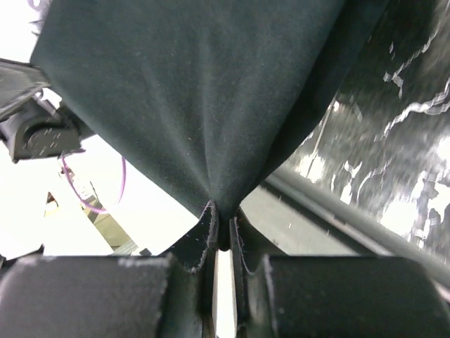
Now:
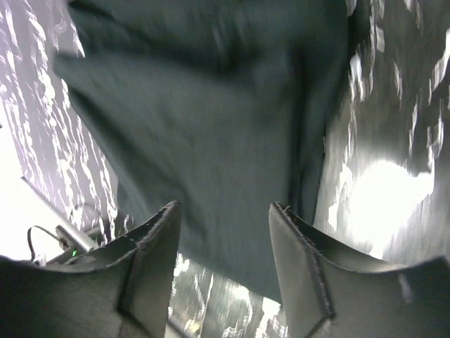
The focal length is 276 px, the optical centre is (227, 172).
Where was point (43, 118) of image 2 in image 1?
out of view
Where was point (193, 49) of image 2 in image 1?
out of view
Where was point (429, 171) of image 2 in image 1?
out of view
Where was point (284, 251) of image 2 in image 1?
on the gripper
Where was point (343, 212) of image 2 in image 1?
out of view
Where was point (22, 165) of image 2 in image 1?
out of view
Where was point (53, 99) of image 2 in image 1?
out of view
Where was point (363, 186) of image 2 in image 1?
out of view
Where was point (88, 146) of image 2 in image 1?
out of view
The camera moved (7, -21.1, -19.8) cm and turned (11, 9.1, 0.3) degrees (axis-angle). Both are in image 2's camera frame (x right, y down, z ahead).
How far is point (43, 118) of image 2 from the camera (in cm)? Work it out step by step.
Same point in image 1: out of view, so can't triangulate
Depth ~ 47.6 cm
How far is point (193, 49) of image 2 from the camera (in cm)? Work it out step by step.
Same point in image 1: out of view, so can't triangulate
Depth ~ 21.6 cm
